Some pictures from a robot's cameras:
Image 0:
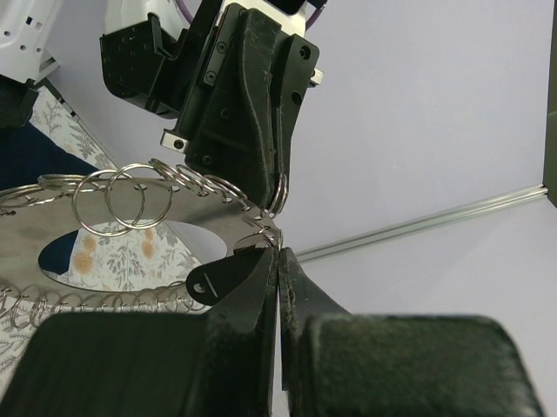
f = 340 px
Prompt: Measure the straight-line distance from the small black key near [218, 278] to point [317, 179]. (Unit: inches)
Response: 28.8

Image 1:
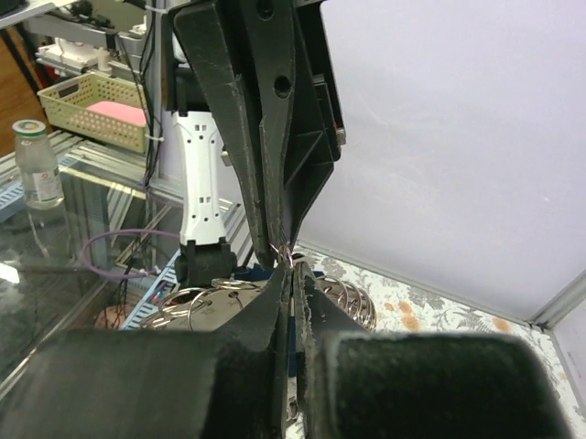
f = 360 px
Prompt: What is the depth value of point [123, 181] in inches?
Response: 33.3

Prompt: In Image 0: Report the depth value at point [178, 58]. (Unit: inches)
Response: 11.1

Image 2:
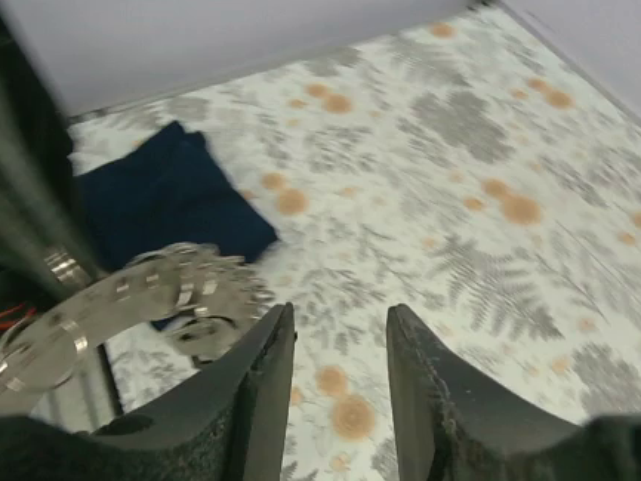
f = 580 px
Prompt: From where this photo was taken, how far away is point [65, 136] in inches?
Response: 9.2

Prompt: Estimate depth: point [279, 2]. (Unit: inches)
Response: 32.8

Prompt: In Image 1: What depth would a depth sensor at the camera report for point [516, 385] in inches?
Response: 1.2

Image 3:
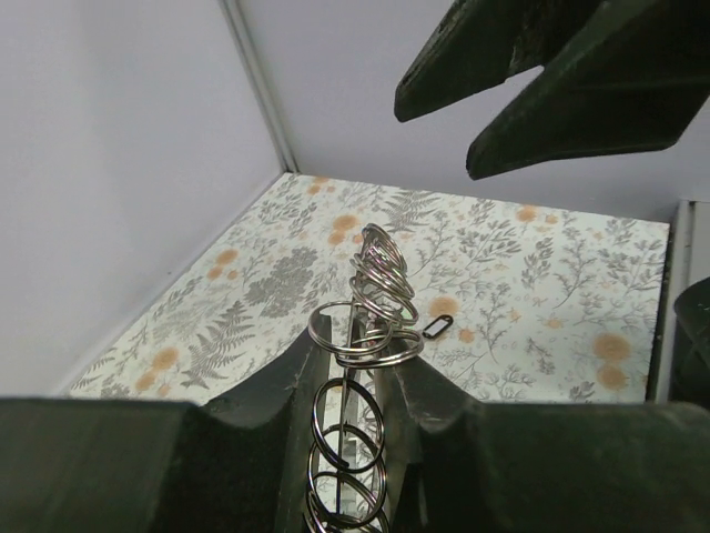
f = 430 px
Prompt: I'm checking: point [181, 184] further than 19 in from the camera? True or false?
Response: True

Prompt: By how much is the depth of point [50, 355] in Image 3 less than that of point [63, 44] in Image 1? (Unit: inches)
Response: 21.8

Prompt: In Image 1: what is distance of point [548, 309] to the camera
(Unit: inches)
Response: 33.6

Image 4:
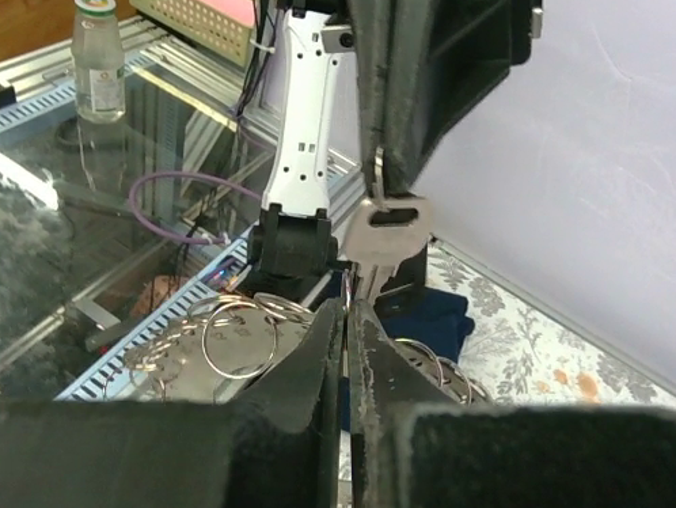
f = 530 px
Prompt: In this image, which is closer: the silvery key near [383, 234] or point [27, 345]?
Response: silvery key near [383, 234]

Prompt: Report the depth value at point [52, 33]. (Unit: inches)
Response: 77.2

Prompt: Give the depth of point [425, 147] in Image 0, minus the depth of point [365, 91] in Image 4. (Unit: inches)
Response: 26.8

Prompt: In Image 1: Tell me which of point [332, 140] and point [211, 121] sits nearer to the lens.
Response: point [332, 140]

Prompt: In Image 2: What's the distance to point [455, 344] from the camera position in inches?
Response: 21.9

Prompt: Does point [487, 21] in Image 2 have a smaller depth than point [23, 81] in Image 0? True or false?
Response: False

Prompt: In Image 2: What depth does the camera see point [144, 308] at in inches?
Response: 7.2

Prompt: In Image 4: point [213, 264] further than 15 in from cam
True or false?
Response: True

